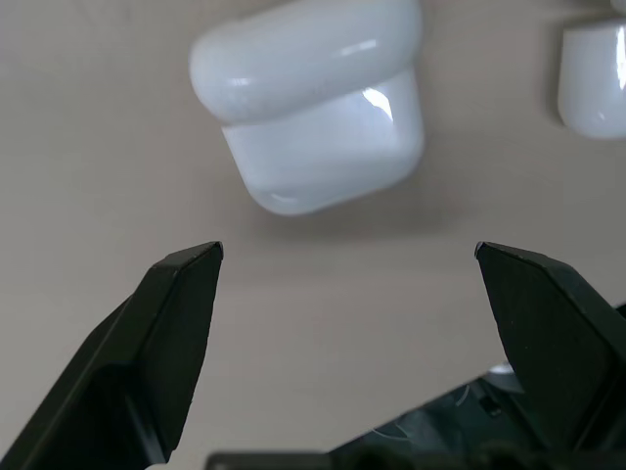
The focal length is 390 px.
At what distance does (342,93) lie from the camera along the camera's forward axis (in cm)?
8.9

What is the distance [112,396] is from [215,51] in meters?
0.07

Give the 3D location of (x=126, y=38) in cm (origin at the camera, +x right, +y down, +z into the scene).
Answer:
(-4.4, -4.7, 8.9)

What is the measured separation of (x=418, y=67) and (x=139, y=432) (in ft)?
0.32

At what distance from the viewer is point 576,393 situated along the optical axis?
6.5 cm

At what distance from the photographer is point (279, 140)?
0.09m

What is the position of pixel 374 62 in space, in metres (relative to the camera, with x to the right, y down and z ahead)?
(0.014, -0.040, 0.086)

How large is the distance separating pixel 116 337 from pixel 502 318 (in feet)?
0.27

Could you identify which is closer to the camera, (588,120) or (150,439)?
(150,439)

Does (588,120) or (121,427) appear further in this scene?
(588,120)

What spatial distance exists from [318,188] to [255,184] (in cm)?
1.6

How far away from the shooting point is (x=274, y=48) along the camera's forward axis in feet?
0.27

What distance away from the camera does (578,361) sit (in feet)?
0.21

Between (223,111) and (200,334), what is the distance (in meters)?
0.05

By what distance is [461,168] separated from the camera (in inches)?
4.24

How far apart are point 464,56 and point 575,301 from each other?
6.3cm

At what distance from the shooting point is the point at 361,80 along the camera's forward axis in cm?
8.8

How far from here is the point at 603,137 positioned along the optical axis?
96mm

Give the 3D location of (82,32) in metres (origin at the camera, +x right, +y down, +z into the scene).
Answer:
(-0.054, -0.048, 0.088)

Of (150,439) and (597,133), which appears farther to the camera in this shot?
(597,133)

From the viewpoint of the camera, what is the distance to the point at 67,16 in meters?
0.09
